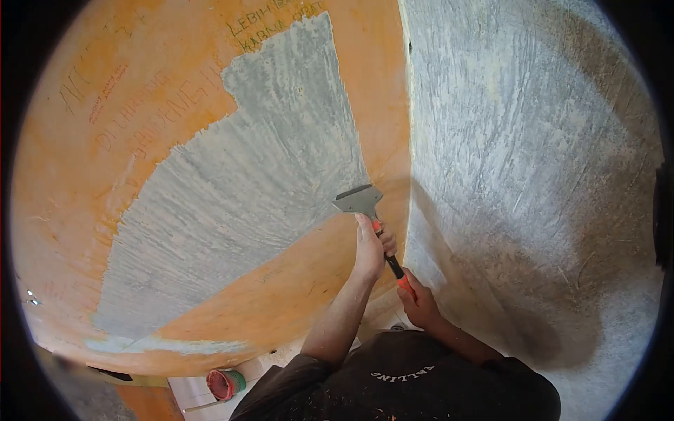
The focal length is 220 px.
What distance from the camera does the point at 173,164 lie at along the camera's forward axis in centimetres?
18.9

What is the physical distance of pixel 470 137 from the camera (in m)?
0.226

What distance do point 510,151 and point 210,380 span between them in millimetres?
1984

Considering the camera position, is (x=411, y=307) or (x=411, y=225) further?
(x=411, y=225)

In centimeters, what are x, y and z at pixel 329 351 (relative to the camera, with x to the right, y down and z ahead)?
(-2.2, 26.3, 36.4)

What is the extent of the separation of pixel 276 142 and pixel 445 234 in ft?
1.317

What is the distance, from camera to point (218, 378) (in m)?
1.133

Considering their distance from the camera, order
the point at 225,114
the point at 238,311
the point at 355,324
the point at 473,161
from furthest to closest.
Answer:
the point at 238,311 > the point at 355,324 > the point at 473,161 > the point at 225,114

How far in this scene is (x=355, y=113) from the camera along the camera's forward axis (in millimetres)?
273

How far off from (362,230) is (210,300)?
41.2cm

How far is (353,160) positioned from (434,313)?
0.350 m

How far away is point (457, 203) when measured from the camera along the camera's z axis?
0.344m

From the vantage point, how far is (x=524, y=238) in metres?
0.209

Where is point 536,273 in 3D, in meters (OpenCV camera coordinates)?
(0.276, 0.079, 0.202)

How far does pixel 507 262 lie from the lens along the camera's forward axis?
10.59 inches

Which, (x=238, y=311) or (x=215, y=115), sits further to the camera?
(x=238, y=311)

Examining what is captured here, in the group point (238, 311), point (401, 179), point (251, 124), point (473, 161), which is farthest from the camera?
point (238, 311)

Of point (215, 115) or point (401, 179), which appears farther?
point (401, 179)

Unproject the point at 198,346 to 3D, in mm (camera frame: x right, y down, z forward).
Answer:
(-617, 560, 656)

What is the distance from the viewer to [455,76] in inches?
7.16

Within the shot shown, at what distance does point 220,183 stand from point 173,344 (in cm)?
75.1

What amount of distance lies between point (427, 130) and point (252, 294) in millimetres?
554

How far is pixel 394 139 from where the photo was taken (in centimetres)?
34.8
